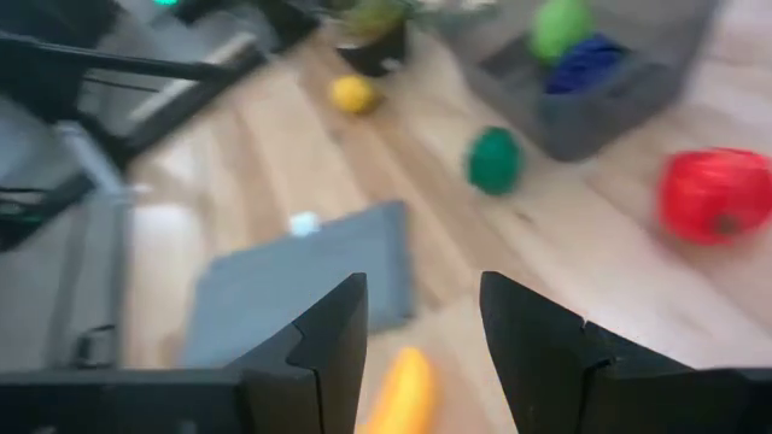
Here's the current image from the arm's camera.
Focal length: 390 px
(1) From the spot where the gripper fingertips meet, where is the red pepper? I want three numbers in centimeters, along the camera axes x forward, y left, z up.
Solution: [10.6, -17.2, 4.0]
